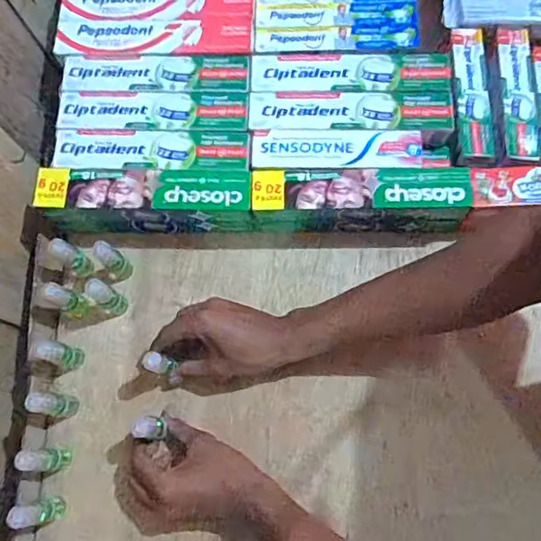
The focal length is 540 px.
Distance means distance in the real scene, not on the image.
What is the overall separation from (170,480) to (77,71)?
1.458 feet

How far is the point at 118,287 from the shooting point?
1.989ft

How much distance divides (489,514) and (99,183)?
20.38 inches

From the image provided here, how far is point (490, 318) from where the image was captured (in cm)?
47.0

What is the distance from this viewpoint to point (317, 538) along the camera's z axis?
1.445ft

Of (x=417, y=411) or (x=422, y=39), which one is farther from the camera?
(x=422, y=39)

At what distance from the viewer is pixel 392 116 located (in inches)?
22.80

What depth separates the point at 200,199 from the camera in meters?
0.56

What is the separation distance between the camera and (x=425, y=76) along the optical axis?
0.59 m

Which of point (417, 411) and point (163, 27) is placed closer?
point (417, 411)

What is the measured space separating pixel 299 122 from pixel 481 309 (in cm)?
27.3

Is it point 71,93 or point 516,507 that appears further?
point 71,93

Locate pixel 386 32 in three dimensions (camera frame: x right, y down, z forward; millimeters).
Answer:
(139, -284, 634)

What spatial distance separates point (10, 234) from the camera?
61.0 cm

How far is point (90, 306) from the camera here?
600mm

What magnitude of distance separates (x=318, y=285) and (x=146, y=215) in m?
0.20

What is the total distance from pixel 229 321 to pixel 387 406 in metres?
0.19

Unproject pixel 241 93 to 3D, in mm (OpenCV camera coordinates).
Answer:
(-31, -196, 594)

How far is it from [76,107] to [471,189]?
16.99 inches

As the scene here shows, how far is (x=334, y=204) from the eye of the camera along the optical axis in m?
0.55

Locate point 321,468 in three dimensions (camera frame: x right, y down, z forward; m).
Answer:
(0.052, 0.199, 0.545)
